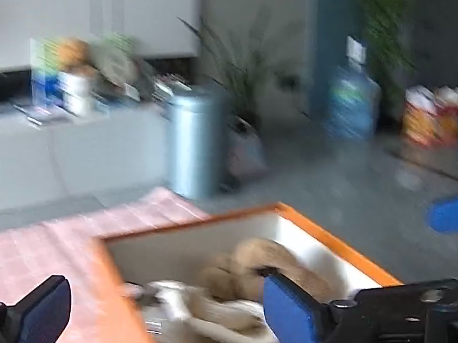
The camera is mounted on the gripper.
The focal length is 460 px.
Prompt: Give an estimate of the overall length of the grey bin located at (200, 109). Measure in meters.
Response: That's around 0.43 m.

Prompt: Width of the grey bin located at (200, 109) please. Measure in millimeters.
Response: 223 mm, roughly.

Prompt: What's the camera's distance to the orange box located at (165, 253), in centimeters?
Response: Looks like 46 cm.

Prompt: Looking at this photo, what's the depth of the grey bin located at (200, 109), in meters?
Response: Depth: 1.67 m.

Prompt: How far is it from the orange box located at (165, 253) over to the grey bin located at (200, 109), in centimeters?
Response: The distance is about 126 cm.

